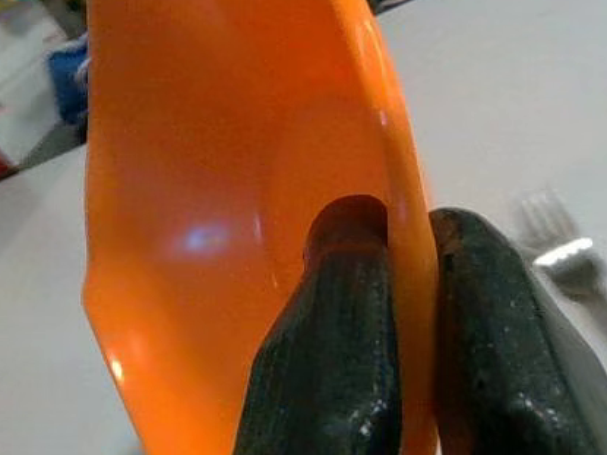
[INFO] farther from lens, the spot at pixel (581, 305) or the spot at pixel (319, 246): The spot at pixel (581, 305).
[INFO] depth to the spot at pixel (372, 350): 6.2 cm.
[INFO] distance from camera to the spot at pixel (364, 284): 6.9 cm.
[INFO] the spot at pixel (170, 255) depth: 23.0 cm.
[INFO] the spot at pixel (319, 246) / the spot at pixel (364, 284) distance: 1.2 cm.
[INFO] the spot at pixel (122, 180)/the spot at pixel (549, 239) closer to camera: The spot at pixel (122, 180).
